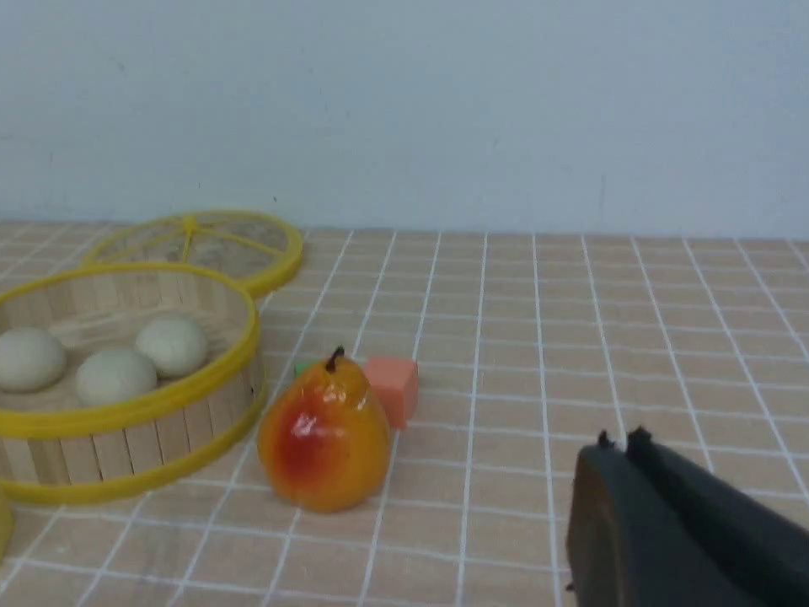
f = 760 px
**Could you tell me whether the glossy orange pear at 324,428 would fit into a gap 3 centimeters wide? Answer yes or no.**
No

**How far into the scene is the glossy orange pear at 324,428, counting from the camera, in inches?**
16.8

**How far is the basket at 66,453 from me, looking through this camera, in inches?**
18.2

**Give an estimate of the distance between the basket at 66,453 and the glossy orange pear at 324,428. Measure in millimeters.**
161

